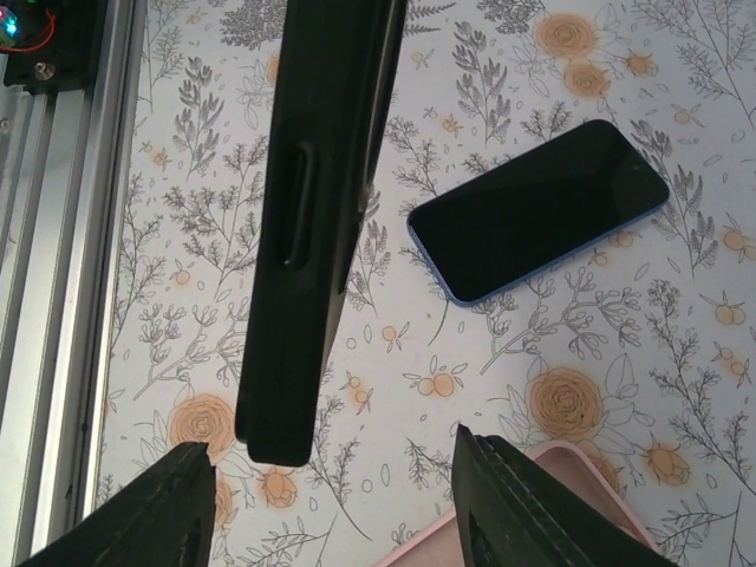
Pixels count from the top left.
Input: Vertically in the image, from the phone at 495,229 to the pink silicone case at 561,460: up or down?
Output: Down
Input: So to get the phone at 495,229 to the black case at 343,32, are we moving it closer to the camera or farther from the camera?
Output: Closer
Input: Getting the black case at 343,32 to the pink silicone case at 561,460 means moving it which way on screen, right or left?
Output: Right
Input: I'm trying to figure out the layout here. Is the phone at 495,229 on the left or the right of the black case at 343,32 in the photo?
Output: Right
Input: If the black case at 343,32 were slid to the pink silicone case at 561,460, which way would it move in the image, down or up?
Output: Down
